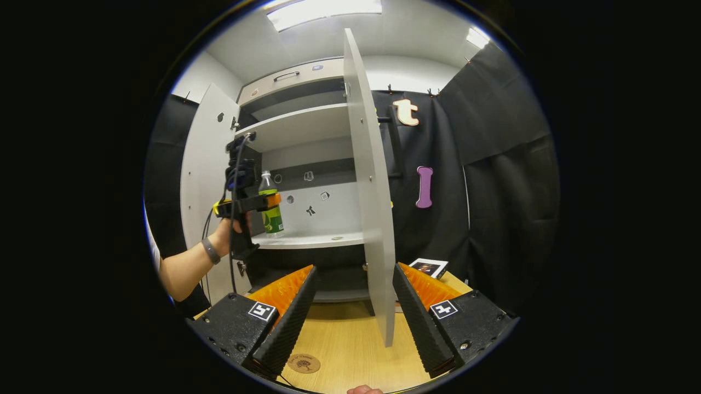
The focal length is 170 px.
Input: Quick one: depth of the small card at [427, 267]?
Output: 51.6 centimeters
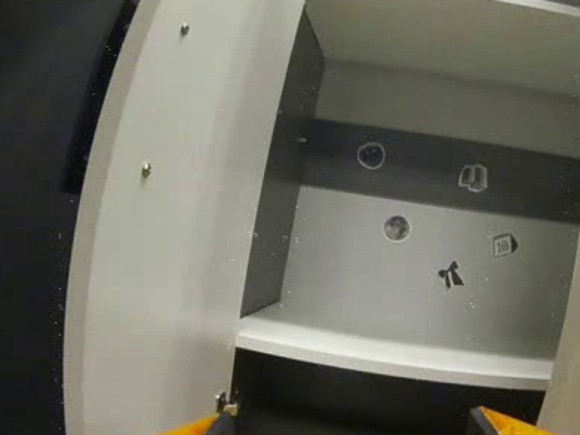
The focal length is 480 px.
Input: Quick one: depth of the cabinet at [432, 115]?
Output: 67.4 centimeters
